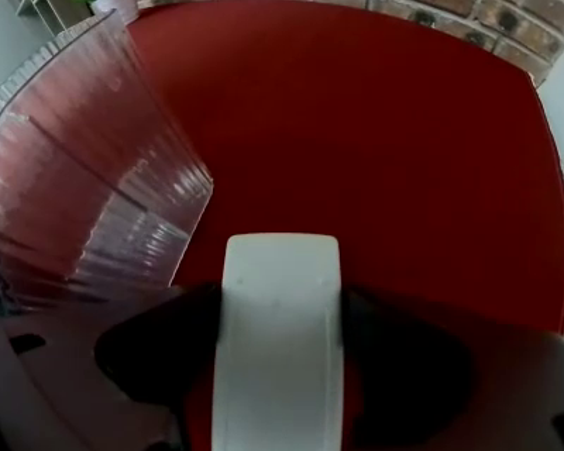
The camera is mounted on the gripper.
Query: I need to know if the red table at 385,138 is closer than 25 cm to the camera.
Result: yes
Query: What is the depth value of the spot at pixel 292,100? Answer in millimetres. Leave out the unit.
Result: 164
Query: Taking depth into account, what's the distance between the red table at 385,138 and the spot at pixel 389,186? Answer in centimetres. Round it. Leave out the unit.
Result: 4
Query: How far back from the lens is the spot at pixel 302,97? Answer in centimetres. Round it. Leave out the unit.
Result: 16
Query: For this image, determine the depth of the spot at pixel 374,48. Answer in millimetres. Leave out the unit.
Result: 185
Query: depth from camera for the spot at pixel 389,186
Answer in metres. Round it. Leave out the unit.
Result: 0.13
